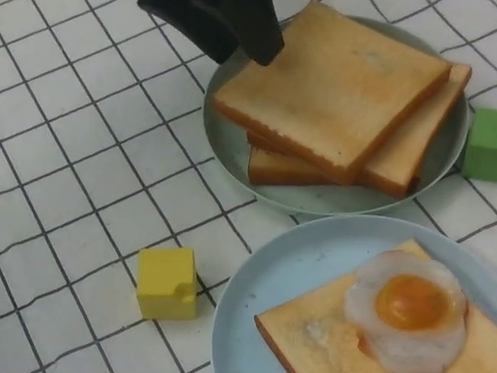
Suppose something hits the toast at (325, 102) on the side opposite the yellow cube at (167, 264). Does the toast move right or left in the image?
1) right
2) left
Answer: 2) left
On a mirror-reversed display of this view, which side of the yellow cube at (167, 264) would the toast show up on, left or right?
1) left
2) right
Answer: 1) left
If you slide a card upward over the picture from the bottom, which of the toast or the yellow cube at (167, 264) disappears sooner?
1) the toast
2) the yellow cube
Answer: 2) the yellow cube
